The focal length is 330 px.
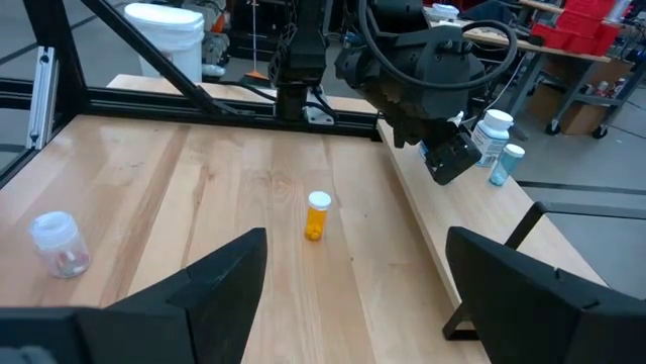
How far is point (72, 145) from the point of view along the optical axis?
0.478 meters

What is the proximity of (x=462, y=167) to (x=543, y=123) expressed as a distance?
3646mm

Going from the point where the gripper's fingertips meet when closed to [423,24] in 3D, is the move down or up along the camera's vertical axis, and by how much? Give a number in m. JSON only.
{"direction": "up", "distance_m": 0.184}

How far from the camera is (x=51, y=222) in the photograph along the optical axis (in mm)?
290

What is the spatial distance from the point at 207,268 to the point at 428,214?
37.7cm

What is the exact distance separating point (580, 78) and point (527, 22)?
0.915m

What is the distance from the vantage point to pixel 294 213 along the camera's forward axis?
442mm

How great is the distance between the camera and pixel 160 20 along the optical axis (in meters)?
1.972

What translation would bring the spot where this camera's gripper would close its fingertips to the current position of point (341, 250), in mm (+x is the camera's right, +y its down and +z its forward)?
(11, 64, 294)

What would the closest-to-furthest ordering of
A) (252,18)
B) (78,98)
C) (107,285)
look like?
(107,285) → (78,98) → (252,18)

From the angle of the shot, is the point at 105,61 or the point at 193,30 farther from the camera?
the point at 105,61

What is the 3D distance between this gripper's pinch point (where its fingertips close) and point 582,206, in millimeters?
217

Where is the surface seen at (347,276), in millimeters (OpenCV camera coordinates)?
(27, 106, 374)

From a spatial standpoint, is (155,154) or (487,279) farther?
(155,154)

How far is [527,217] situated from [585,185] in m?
2.848

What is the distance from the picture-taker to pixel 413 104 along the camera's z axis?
29.2 centimetres

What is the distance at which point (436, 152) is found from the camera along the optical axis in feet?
1.204

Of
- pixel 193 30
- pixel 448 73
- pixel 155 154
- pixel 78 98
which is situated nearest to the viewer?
pixel 448 73

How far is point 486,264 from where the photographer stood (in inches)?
3.26

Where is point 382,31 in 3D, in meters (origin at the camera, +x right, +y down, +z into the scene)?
(0.059, -0.154, 0.331)

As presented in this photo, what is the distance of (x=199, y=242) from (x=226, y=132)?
25.4 centimetres

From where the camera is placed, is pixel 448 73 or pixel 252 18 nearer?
pixel 448 73

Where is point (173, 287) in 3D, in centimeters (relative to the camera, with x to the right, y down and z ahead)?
(-3.0, 2.1, 6.4)

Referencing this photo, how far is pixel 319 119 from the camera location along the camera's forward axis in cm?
62.3

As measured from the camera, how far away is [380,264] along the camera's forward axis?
0.396 m

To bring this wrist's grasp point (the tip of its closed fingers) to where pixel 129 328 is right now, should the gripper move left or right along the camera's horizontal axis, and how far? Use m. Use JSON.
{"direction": "left", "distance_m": 0.037}

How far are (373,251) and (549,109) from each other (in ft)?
11.893
